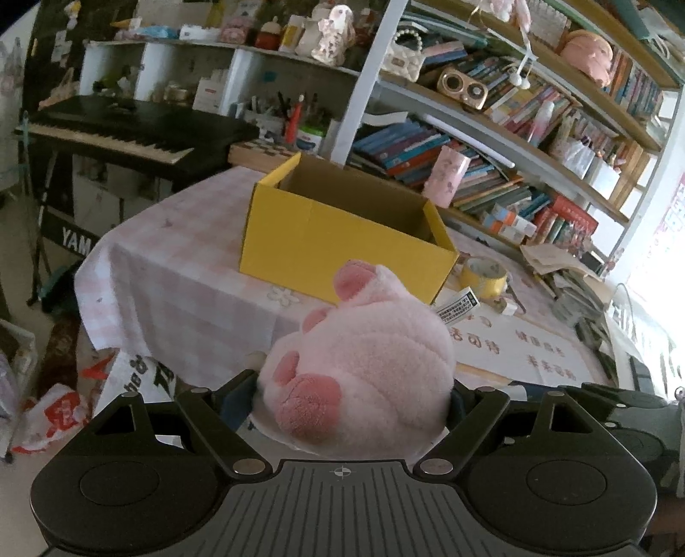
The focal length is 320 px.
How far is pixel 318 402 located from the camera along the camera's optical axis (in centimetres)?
9.1

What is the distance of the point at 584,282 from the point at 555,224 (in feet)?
1.012

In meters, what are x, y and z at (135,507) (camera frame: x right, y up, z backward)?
(-0.040, -0.040, -0.041)

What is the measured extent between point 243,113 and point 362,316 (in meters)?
1.055

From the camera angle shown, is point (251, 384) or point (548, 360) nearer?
point (251, 384)

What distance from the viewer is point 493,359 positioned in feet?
1.382

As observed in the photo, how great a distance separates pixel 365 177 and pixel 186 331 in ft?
1.195

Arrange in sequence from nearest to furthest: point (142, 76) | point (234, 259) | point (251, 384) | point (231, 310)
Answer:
point (251, 384) < point (231, 310) < point (234, 259) < point (142, 76)

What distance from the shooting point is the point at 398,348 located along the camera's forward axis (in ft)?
0.338

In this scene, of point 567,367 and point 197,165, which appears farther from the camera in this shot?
point 197,165

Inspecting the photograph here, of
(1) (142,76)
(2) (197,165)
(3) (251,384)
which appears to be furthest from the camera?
(1) (142,76)

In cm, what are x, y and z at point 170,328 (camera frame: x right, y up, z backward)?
(-24.3, -4.6, -39.9)

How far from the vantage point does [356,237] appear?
13.31 inches

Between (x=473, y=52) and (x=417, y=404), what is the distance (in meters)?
0.971

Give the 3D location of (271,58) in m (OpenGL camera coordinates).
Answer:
(-0.259, 0.842, -0.886)

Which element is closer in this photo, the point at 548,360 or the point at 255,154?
the point at 548,360

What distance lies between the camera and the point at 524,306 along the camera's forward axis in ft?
2.025

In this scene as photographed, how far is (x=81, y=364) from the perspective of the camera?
731mm

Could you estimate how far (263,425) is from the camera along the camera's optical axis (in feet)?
0.370

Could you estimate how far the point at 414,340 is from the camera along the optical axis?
0.107 m

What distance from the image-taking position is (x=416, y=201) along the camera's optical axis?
511 millimetres

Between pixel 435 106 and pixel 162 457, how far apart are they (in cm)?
97.6

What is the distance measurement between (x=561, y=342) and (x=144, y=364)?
3.378ft
